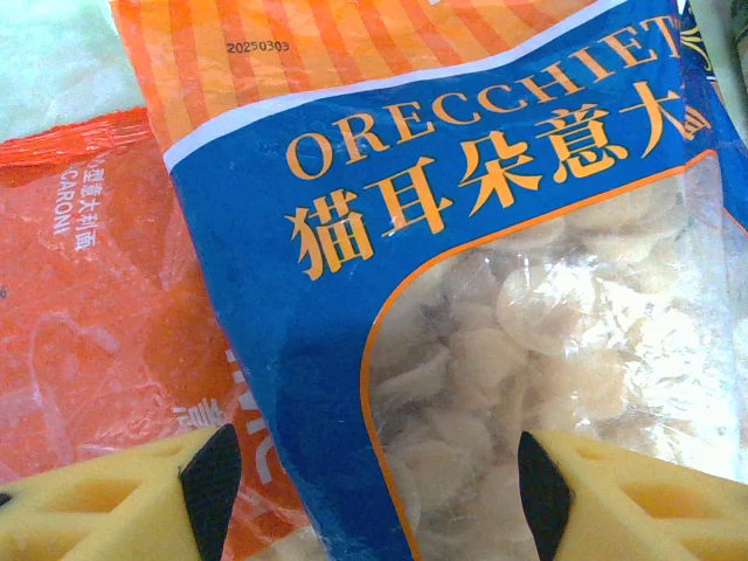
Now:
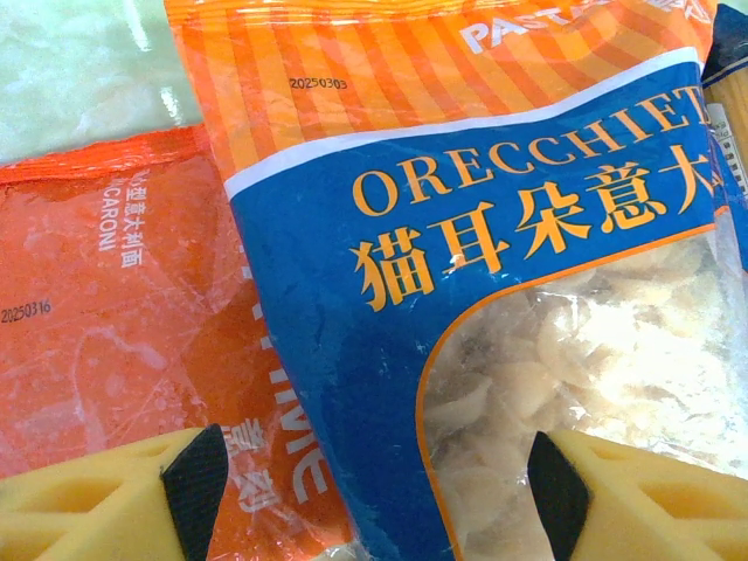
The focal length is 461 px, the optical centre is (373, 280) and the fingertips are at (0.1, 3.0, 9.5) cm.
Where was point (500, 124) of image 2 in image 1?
[449, 74]
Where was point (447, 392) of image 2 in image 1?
[394, 363]
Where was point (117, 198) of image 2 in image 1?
[74, 180]
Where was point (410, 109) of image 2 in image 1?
[354, 66]
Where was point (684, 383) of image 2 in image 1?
[651, 345]
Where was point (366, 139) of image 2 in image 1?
[301, 100]
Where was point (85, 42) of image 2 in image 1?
[52, 27]
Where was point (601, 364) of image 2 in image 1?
[560, 327]
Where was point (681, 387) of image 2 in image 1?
[648, 349]
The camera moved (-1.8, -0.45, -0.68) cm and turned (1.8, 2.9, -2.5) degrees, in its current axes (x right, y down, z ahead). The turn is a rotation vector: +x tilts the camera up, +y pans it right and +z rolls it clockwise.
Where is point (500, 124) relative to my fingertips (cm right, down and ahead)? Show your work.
Same point in image 1: (449, 74)
Lens distortion: small
With the camera's turn undone = (449, 74) rotated by (-1.8, -2.9, 2.5) degrees = (433, 96)
Disparity in x = 433 − 500 = -67 px
Pixels from centre = 433 − 373 = 60 px
Depth = (focal length × move right − pixels from centre × move ahead) ÷ disparity = (461 × (-1.8) − 60 × (-0.68)) ÷ (-67) = (-829.8 − (-40.8)) ÷ (-67) = -789 ÷ (-67) = 11.8 cm
Right of the camera = (x − centre x) × depth ÷ focal length = (500 − 373) × 11.8 ÷ 461 = 3.3 cm
Down from the camera = (y − centre y) × depth ÷ focal length = (124 − 280) × 11.8 ÷ 461 = -4.0 cm
Offset = (right, down, depth) − fingertips = (3.3, -4.0, 11.8) − (0.1, 3.0, 9.5) = (3.2, -7.0, 2.3) cm
Is that point where the fingertips would close? no
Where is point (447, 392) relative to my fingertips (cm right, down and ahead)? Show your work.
Same point in image 1: (394, 363)
Lens distortion: small
With the camera's turn undone = (394, 363) rotated by (-1.8, -2.9, 2.5) degrees = (367, 378)
Disparity in x = 367 − 447 = -80 px
Pixels from centre = 367 − 373 = -6 px
Depth = (focal length × move right − pixels from centre × move ahead) ÷ disparity = (461 × (-1.8) − (-6) × (-0.68)) ÷ (-80) = (-829.8 − 4.08) ÷ (-80) = -833.88 ÷ (-80) = 10.4 cm
Right of the camera = (x − centre x) × depth ÷ focal length = (447 − 373) × 10.4 ÷ 461 = 1.7 cm
Down from the camera = (y − centre y) × depth ÷ focal length = (392 − 280) × 10.4 ÷ 461 = 2.5 cm
Offset = (right, down, depth) − fingertips = (1.7, 2.5, 10.4) − (0.1, 3.0, 9.5) = (1.6, -0.5, 0.9) cm
Is that point where the fingertips would close? maybe
